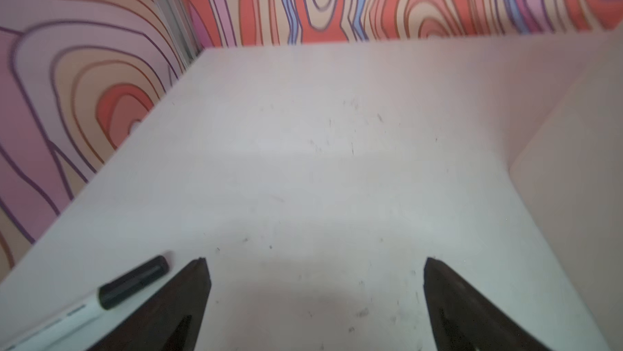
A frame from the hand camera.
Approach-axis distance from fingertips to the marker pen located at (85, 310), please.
Approximately 0.026 m
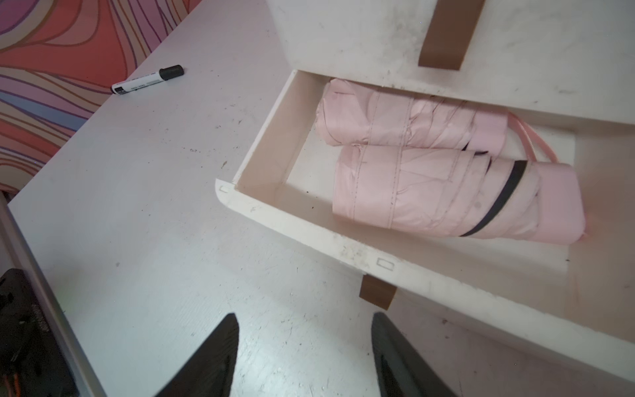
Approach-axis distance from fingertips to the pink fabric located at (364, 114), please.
Approximately 0.139 m
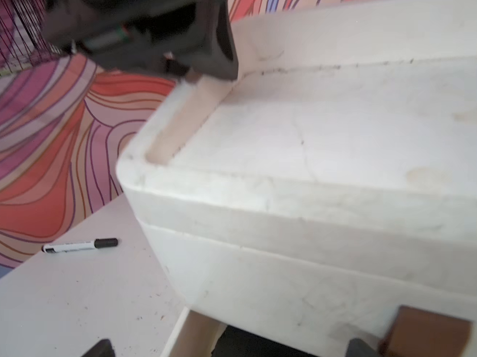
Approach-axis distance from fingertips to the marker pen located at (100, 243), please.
Approximately 0.308 m
